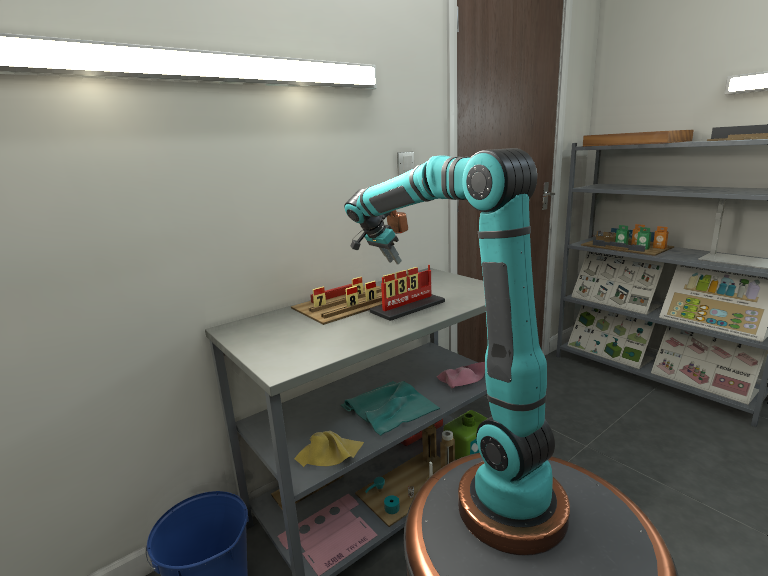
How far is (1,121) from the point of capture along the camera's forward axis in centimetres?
102.6

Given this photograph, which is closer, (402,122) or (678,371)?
(402,122)

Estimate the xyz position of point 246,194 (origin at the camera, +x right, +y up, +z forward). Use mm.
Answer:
(-442, 301, 1417)

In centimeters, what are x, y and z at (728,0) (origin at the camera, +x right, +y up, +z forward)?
(155.9, 130.1, 199.4)

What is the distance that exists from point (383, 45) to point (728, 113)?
1.698m

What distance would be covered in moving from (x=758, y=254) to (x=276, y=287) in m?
2.253

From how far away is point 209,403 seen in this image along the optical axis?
148.5 cm

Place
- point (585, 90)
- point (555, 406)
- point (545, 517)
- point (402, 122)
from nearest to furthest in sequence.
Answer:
1. point (545, 517)
2. point (402, 122)
3. point (555, 406)
4. point (585, 90)

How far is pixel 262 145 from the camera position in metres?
1.416

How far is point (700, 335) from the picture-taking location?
2.256m

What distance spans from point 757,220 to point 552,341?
1.205 metres

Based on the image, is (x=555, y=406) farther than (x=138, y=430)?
Yes

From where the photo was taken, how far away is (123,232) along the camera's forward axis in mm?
1225

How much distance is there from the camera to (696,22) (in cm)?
210.1

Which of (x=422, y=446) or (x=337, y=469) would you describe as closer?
(x=337, y=469)

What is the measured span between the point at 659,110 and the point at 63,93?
2.578 m

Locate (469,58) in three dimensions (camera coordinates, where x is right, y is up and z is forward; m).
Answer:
(0.368, 0.987, 1.896)

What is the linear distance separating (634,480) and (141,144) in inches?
82.36

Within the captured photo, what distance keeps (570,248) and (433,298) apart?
1372 mm

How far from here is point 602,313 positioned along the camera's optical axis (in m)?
2.634

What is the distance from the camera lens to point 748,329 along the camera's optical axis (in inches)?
78.70

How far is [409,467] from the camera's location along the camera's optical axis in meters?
1.740

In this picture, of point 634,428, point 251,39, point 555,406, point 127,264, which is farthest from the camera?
point 555,406
